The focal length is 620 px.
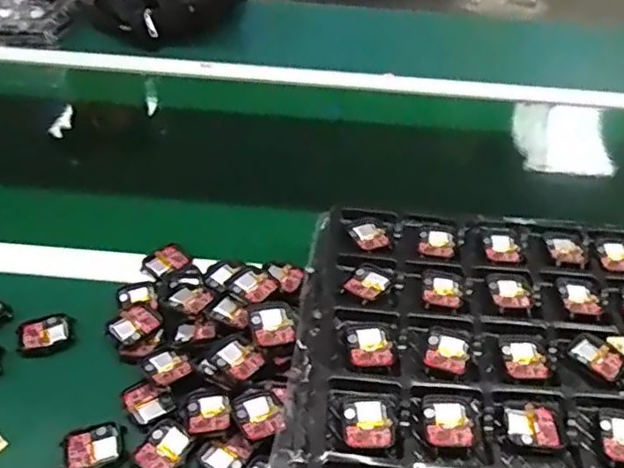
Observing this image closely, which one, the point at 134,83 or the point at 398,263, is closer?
the point at 398,263

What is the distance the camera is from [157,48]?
105.2 centimetres

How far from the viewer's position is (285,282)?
0.563 m

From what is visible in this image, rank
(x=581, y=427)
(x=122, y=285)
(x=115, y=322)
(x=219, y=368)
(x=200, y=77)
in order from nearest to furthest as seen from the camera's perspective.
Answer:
(x=581, y=427), (x=219, y=368), (x=115, y=322), (x=122, y=285), (x=200, y=77)

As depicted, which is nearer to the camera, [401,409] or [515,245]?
[401,409]

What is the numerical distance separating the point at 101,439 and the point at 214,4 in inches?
30.50

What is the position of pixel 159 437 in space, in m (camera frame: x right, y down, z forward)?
(-0.117, 0.158, 0.474)

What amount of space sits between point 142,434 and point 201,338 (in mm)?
92

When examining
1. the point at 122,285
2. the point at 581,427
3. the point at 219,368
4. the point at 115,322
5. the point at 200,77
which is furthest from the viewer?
the point at 200,77

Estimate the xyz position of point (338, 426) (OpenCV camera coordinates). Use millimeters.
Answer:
(19, 135, 427)

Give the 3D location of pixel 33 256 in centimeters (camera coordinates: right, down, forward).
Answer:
(-29.0, 2.5, 65.3)

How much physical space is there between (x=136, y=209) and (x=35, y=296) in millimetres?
177

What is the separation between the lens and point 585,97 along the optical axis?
101.4 cm

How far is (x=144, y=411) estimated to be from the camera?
49.0 centimetres

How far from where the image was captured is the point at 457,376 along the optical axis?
0.458 m

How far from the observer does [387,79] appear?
3.220 feet

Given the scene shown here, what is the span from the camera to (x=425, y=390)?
0.447 m

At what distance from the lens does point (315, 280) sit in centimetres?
56.7

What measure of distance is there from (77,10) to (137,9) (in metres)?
0.124

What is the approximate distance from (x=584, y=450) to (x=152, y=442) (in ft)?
1.038

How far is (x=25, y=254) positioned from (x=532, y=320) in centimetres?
50.9

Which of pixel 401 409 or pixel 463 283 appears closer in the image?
pixel 401 409

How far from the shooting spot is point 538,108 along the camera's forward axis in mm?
1053
